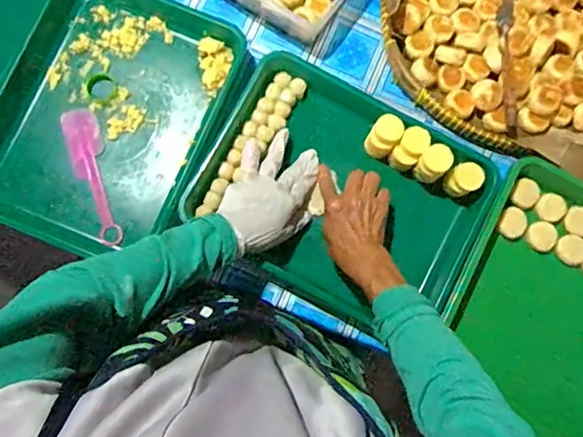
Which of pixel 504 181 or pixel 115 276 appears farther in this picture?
pixel 504 181

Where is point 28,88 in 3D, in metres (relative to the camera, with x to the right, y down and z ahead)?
(-0.350, -0.172, 0.668)

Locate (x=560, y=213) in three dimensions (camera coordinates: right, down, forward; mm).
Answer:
(362, -7, 678)

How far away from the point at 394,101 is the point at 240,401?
0.546 meters

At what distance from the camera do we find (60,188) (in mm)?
666

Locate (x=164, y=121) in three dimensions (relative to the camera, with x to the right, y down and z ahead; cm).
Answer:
(-17.5, -13.3, 69.3)

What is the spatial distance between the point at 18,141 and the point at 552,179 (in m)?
0.712

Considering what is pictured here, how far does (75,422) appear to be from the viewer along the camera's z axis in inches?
9.01

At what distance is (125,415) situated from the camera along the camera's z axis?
0.792ft

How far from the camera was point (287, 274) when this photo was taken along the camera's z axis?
2.227 feet

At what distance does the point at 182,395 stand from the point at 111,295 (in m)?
0.206

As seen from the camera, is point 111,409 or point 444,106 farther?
point 444,106

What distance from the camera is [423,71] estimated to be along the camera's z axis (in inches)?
27.35

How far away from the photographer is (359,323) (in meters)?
0.663

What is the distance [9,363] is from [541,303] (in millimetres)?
631

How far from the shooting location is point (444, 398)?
1.502 ft

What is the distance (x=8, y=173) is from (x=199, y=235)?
0.306 m

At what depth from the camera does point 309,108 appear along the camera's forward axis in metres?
0.694

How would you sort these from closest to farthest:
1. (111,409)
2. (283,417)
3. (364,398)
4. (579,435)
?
(111,409) < (283,417) < (364,398) < (579,435)

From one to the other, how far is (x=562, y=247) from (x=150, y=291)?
532 millimetres

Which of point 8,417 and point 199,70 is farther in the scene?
point 199,70

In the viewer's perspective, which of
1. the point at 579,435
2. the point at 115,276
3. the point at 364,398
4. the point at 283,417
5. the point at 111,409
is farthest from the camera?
the point at 579,435

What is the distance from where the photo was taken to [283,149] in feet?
2.172
